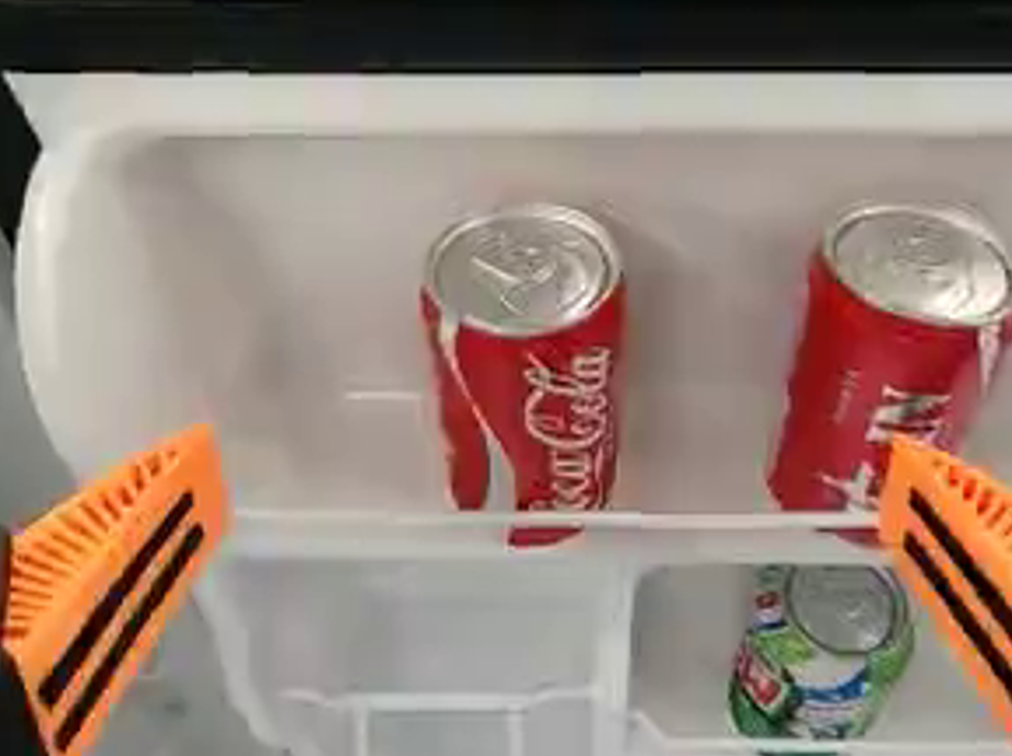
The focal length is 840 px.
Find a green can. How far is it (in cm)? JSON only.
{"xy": [821, 663], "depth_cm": 33.7}
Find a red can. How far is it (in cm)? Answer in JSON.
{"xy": [523, 281], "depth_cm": 22.7}
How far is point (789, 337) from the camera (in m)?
0.284
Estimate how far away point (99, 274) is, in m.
0.223
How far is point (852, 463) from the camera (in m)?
0.250
